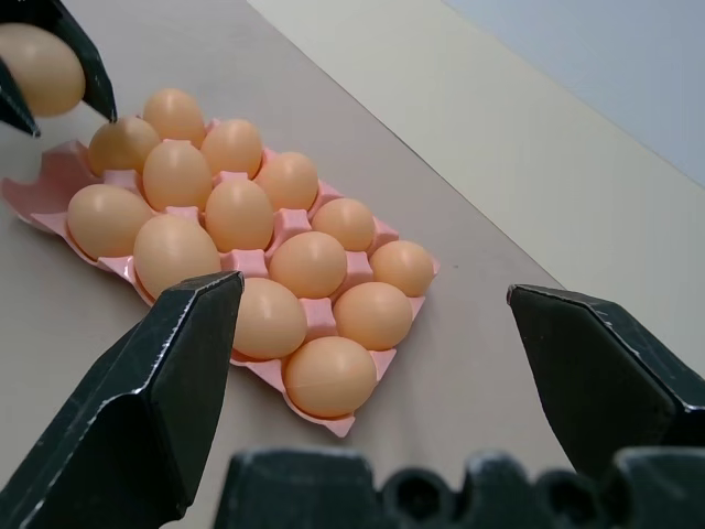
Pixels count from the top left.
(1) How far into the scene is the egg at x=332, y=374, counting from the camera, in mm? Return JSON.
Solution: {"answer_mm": 201}
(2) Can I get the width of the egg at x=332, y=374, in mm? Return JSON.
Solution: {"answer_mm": 44}
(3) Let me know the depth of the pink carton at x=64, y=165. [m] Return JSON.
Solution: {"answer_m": 0.24}
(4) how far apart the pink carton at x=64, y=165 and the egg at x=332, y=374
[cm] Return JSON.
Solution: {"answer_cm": 19}
